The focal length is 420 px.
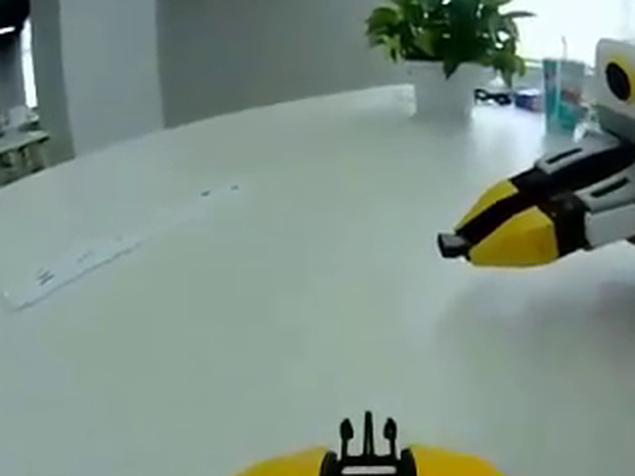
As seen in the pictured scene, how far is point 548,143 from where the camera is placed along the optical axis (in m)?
0.627

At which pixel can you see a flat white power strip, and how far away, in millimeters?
(62, 272), 307 millimeters

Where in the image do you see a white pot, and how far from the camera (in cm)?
(443, 94), 82.7 cm

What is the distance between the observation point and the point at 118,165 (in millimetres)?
649

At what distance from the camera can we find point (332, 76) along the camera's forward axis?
8.403 ft

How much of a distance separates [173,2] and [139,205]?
3.437 m

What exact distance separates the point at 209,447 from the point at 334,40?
2.672 metres

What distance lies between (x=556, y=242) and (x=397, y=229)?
0.154 m

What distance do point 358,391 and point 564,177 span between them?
0.178 m

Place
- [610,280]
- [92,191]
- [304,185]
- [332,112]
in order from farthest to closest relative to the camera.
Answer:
[332,112] → [92,191] → [304,185] → [610,280]

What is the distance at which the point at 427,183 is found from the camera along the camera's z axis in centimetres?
43.8

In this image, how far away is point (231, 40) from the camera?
288.6 centimetres

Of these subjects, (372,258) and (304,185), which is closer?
(372,258)

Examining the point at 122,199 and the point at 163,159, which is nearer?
the point at 122,199

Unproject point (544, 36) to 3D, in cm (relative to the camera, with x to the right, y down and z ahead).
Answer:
(119.4, -111.1, 184.2)

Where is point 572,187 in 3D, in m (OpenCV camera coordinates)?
(0.157, -0.033, 0.225)

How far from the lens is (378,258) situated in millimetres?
290

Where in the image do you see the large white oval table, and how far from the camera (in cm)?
(100,411), 16.8 cm

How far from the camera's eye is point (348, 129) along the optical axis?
28.95 inches

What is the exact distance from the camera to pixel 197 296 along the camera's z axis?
262 mm
